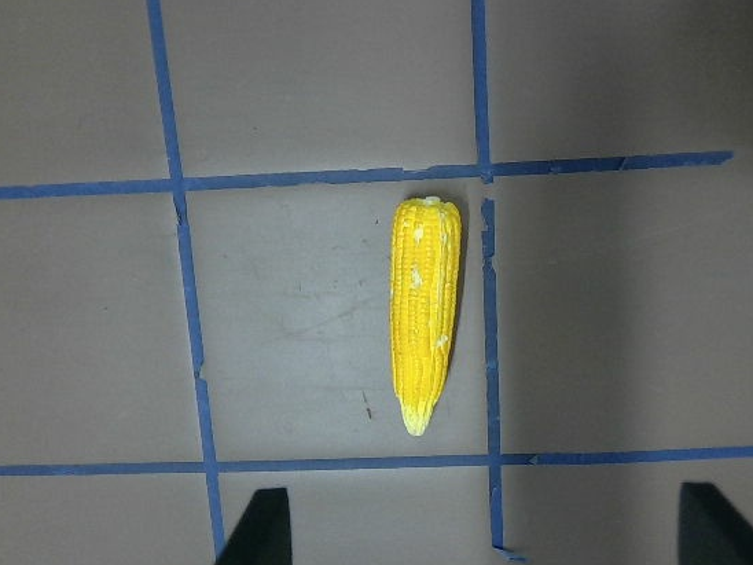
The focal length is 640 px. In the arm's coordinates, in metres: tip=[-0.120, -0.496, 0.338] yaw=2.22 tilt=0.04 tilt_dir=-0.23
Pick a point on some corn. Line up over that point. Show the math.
Corn: at (428, 227)
Spot straight below the gripper: (462, 284)
Error right in the image ≈ -0.024 m
Error up in the image ≈ 0.048 m
Image right, in the arm's axes = (cos(yaw), sin(yaw)) = (cos(2.22), sin(2.22)) = (-0.605, 0.797)
Image up, in the arm's axes = (-sin(yaw), cos(yaw)) = (-0.797, -0.605)
Move = error right × image right + error up × image up = -0.024 × (-0.605, 0.797) + 0.048 × (-0.797, -0.605) = (-0.024, -0.048) m
Goal = tip + move = (-0.120, -0.496) + (-0.024, -0.048) = (-0.144, -0.544) m
Length of the move = √((-0.024)² + (-0.048)²) = 0.054 m
Lined up before moving (within 0.02 m)? 0.054 ≥ 0.02, so no
